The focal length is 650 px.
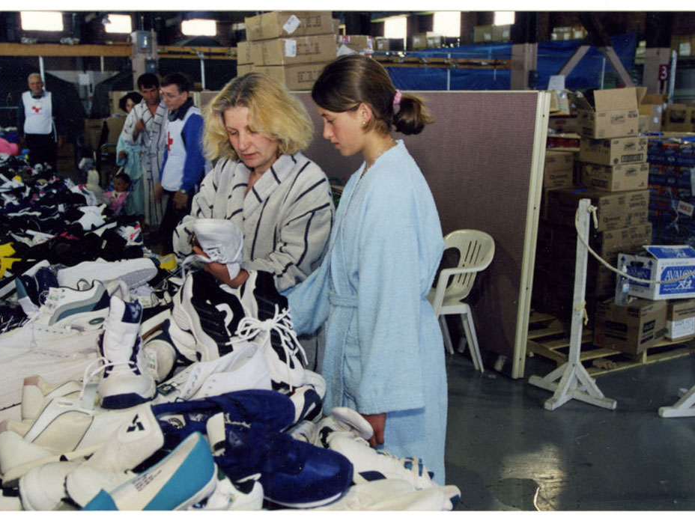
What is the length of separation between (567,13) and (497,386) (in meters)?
10.6

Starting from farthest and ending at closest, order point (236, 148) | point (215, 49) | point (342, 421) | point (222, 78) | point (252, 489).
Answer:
point (222, 78), point (215, 49), point (236, 148), point (342, 421), point (252, 489)

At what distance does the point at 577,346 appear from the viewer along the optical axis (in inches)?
138

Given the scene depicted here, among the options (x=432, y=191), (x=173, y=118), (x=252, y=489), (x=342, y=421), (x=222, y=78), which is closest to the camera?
(x=252, y=489)

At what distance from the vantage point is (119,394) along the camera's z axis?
3.81 feet

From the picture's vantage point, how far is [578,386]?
3551 mm

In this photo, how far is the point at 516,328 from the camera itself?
375 centimetres

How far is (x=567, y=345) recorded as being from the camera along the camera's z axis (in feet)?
13.3

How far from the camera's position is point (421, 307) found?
1.59m

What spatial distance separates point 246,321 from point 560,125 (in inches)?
288

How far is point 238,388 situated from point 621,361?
348 centimetres

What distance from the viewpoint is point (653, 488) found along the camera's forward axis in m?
2.64

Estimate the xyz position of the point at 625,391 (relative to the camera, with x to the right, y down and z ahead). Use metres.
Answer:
(1.54, 0.72, 3.64)

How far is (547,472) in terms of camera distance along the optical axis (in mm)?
2762

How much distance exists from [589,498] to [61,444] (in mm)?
2112

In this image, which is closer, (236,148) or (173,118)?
(236,148)

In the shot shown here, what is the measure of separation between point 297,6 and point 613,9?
70cm

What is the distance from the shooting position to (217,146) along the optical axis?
214 centimetres

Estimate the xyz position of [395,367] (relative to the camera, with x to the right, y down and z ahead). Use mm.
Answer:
(109, 241, 1471)

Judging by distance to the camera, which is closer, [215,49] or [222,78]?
[215,49]

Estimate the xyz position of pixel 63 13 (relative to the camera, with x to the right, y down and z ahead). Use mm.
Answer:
(-6699, -5816, 15238)

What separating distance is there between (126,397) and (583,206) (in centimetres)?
270
